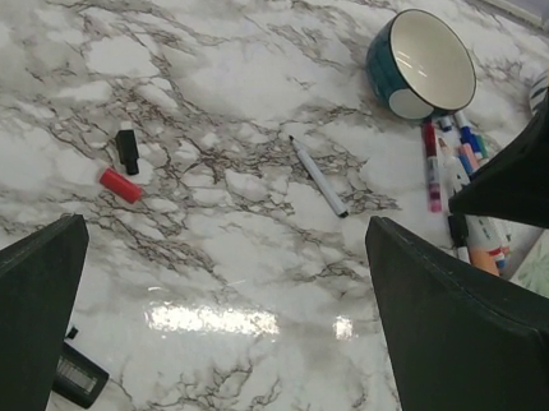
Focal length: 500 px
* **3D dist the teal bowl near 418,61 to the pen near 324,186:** 16.3 centimetres
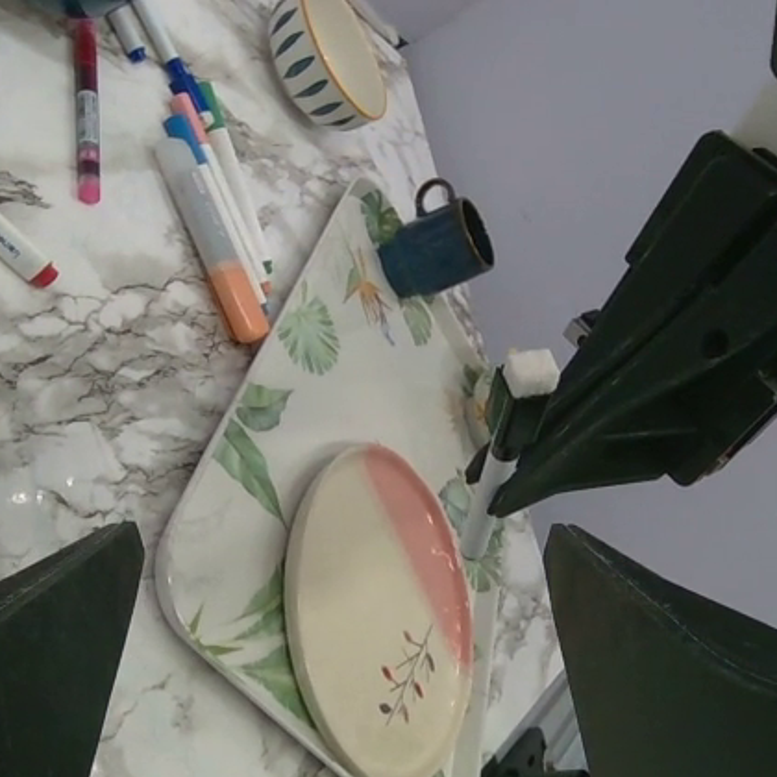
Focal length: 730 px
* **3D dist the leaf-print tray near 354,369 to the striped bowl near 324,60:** 21.6 centimetres
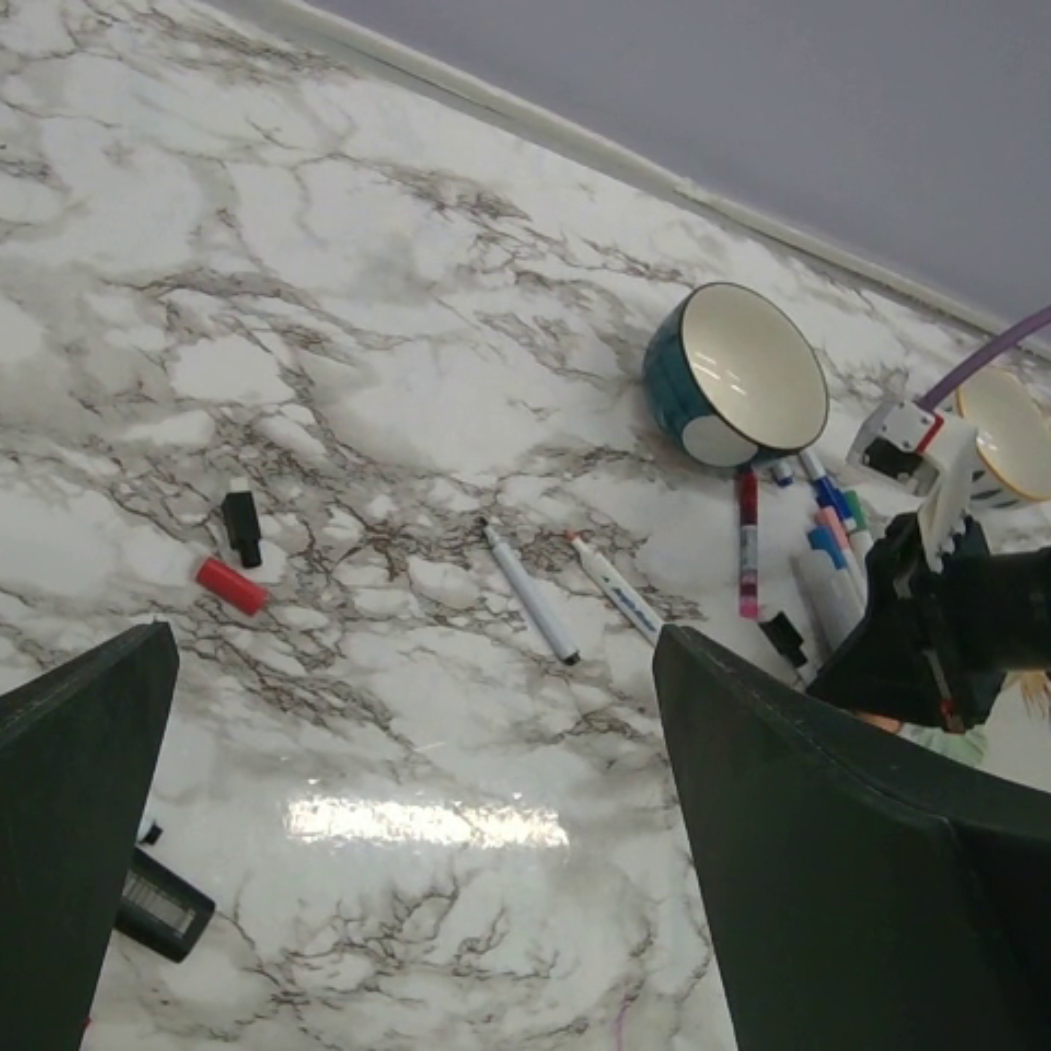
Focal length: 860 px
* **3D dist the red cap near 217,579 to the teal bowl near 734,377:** 32.7 centimetres
